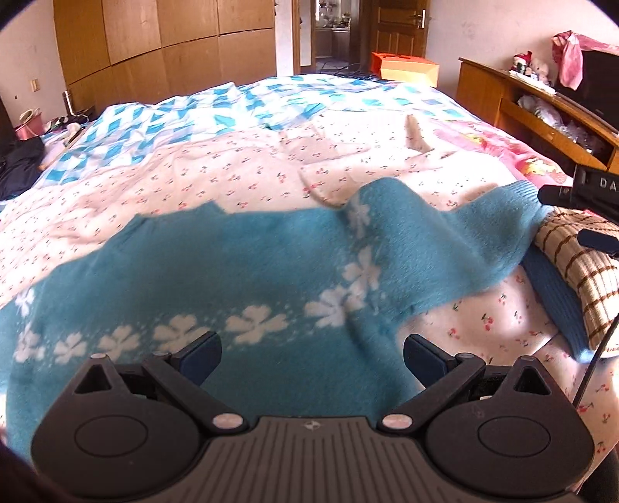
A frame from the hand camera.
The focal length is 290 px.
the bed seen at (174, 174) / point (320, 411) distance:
0.418 metres
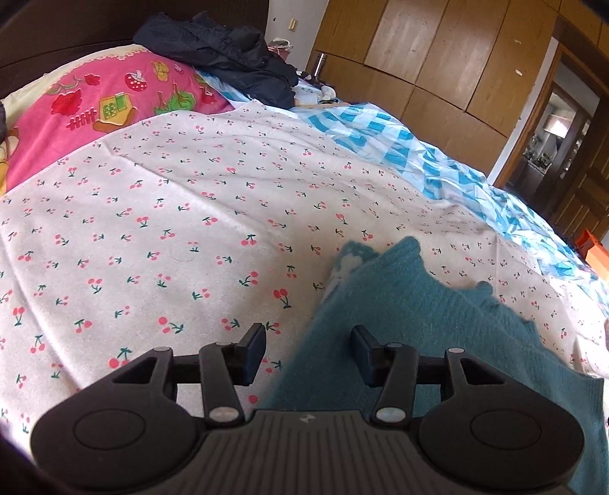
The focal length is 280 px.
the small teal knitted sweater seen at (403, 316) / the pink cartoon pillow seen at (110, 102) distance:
0.475 metres
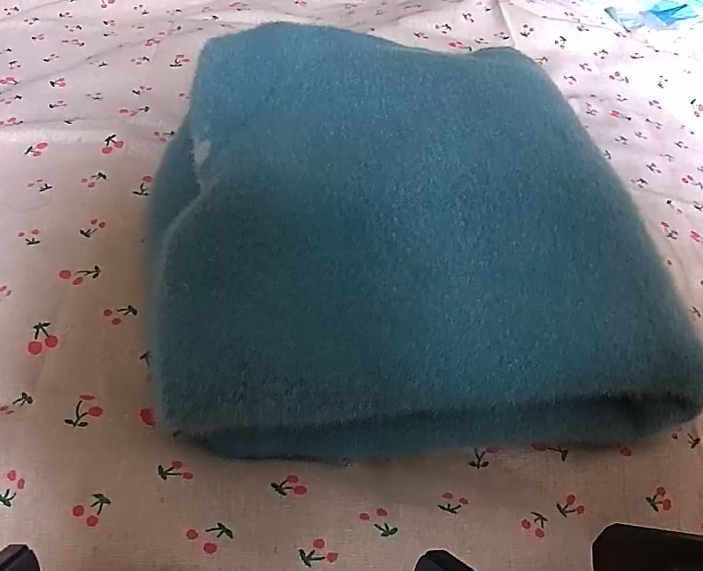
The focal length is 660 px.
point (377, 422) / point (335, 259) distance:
0.058 metres
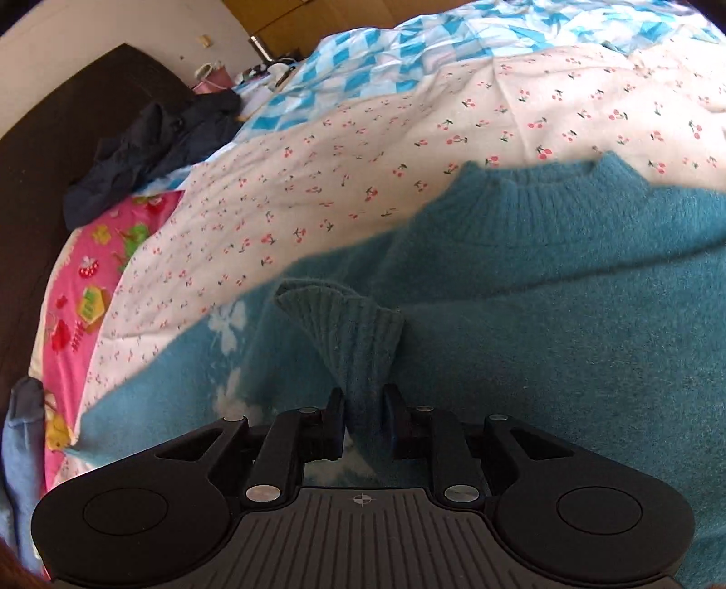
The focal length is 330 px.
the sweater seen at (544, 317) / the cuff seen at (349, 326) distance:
0.092 metres
